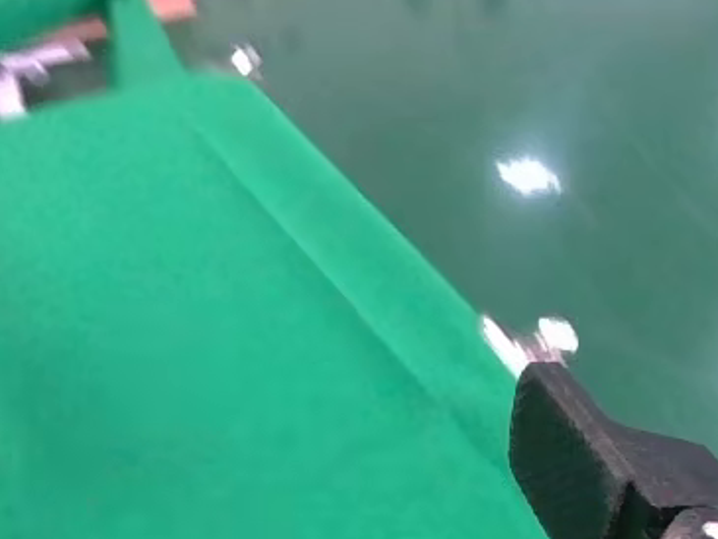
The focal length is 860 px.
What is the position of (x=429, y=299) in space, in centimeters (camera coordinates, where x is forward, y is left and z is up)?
(74.7, -5.6, -2.7)

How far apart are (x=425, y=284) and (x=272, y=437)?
0.212 m

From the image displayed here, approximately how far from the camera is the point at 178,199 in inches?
33.98

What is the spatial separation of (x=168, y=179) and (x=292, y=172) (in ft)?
0.422

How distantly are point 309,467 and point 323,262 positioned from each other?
23.3cm

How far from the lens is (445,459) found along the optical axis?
0.614m

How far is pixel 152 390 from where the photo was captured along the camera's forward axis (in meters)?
0.663

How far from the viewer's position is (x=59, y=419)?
635mm

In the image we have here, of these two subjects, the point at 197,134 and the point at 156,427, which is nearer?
the point at 156,427

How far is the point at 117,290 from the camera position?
75.6 centimetres

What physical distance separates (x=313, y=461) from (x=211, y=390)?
10.7 cm

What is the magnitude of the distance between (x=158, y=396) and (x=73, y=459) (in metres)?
0.085

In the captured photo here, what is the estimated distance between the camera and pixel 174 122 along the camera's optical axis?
0.970 metres

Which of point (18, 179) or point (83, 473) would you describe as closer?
point (83, 473)

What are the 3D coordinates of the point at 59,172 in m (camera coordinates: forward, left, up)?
(0.902, 0.324, 0.107)

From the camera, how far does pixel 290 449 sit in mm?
620

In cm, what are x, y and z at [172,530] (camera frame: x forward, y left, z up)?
(56.3, 12.7, -17.8)

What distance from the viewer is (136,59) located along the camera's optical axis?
4.546 feet

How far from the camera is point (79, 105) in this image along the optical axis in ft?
3.294

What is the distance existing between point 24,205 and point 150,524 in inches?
16.93
